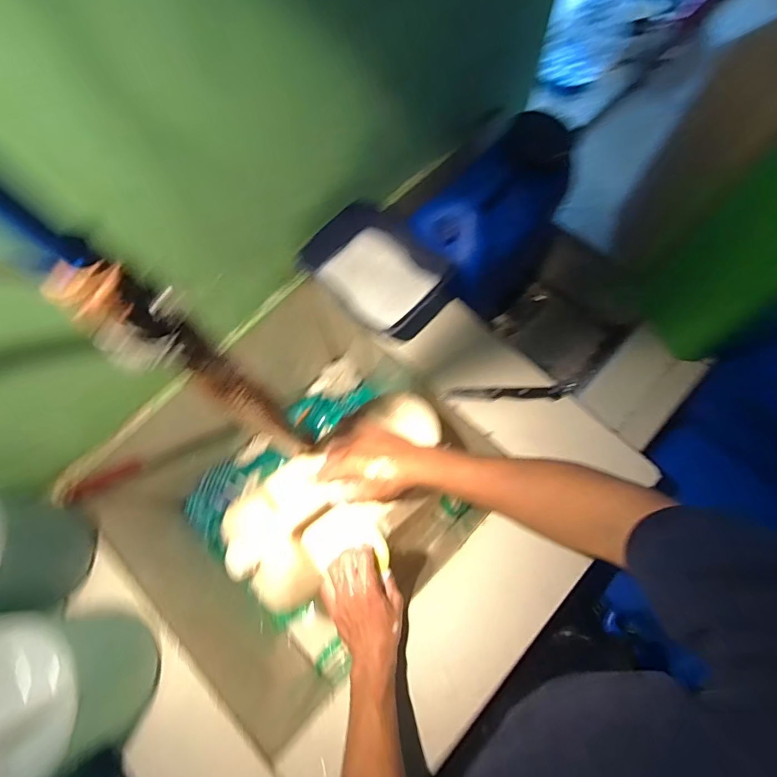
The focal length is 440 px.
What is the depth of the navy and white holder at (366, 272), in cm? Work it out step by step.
Opposite edges: (330, 220), (432, 320)
Real span parallel to the image plane ≈ 22.6 cm
Span in the image = √((432 - 330)² + (320 - 220)²) = 143 px
Depth = focal length × real span / span in the image = 440 × 22.6 / 143 = 69.5 cm
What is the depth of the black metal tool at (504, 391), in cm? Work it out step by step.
Opposite edges: (447, 396), (574, 390)
Real span parallel to the image plane ≈ 19.3 cm
Span in the image = √((574 - 447)² + (396 - 390)²) = 127 px
Depth = focal length × real span / span in the image = 440 × 19.3 / 127 = 66.9 cm
